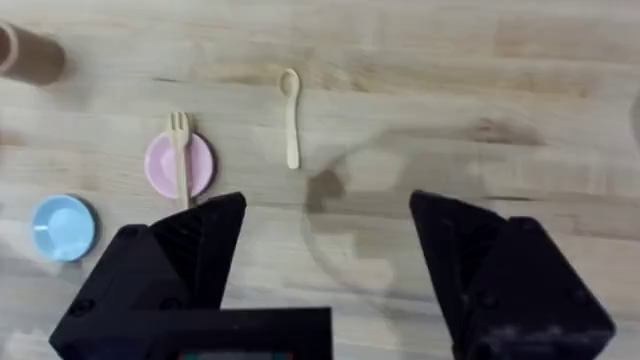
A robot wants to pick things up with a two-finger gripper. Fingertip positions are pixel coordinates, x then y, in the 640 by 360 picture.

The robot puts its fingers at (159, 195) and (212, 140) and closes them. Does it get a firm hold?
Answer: Yes

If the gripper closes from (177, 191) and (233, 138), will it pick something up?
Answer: No

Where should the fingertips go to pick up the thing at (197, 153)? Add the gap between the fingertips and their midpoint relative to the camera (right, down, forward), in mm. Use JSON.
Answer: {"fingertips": [[153, 137], [216, 182]], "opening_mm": 90, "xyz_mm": [-160, -17, 420]}

